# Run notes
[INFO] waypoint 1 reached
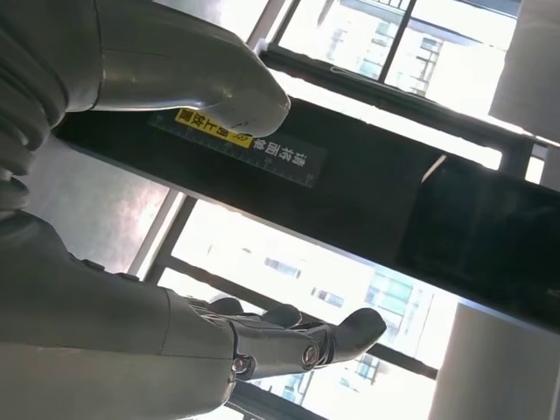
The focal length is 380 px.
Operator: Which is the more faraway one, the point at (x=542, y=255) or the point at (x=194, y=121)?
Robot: point at (x=194, y=121)
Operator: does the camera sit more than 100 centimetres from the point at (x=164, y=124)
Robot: No
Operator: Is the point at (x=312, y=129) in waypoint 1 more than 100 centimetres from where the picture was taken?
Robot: No
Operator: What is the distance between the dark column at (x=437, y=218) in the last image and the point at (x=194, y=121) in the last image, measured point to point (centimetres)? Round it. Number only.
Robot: 27
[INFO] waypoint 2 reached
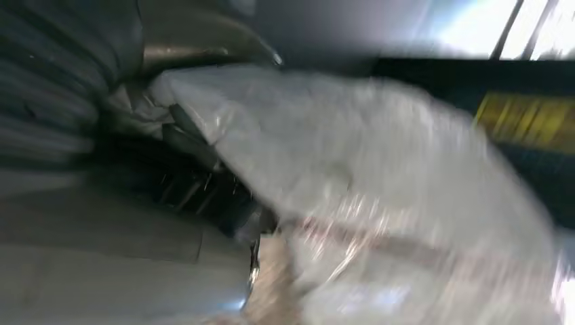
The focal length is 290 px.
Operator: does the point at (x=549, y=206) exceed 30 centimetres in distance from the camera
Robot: No
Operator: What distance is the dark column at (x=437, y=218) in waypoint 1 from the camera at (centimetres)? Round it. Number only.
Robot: 36
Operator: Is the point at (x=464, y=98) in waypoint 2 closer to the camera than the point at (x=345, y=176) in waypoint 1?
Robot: Yes
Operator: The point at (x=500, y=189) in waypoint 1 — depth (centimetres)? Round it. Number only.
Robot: 36
